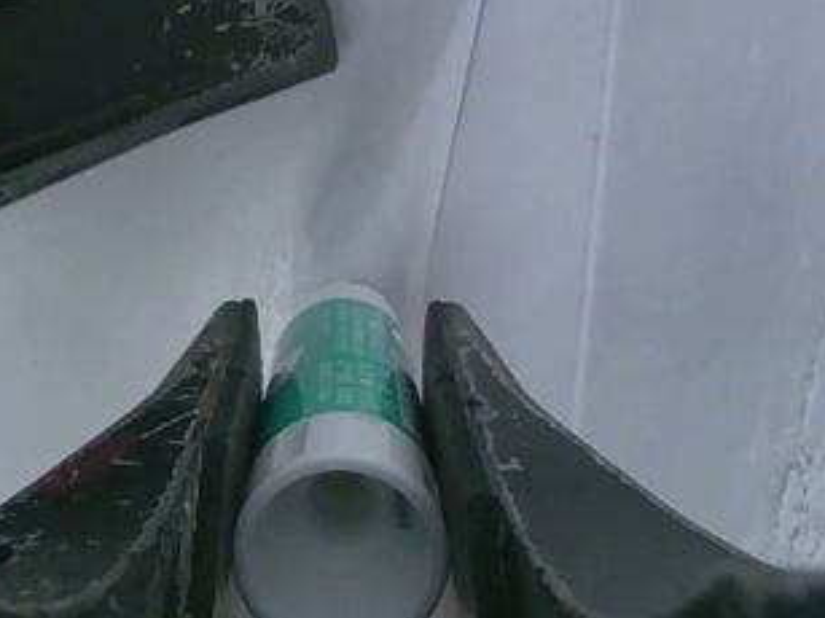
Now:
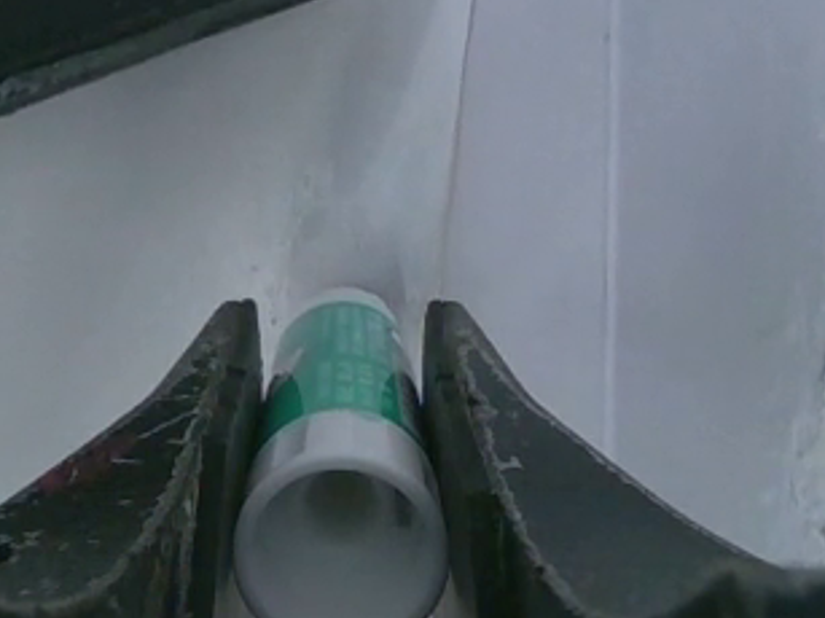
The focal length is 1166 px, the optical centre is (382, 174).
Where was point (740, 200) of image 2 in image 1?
[703, 269]
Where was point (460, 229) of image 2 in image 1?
[421, 281]
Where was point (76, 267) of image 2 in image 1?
[39, 294]
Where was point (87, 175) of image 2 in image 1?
[53, 204]
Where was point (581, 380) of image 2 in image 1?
hidden
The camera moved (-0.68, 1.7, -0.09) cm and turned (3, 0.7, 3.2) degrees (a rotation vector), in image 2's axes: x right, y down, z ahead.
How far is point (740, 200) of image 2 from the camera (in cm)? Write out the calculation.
In image 1: (703, 269)
Lens distortion: small
Corrected for the turn = (703, 269) rotated by (-3, -0.7, -3.2) degrees = (696, 313)
Disparity in y = 313 - 200 = 113 px
Pixels from centre = 313 - 174 = 139 px
Depth = (focal length * move down - pixels from centre * move ahead) / disparity = (1166 * 1.7 - 139 * (-0.09)) / 113 = (1982.2 - (-12.51)) / 113 = 1994.71 / 113 = 17.7 cm
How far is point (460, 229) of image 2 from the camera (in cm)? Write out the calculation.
In image 1: (421, 281)
Lens distortion: small
Corrected for the turn = (421, 281) rotated by (-3, -0.7, -3.2) degrees = (415, 341)
Disparity in y = 341 - 229 = 112 px
Pixels from centre = 341 - 174 = 167 px
Depth = (focal length * move down - pixels from centre * move ahead) / disparity = (1166 * 1.7 - 167 * (-0.09)) / 112 = (1982.2 - (-15.03)) / 112 = 1997.23 / 112 = 17.8 cm
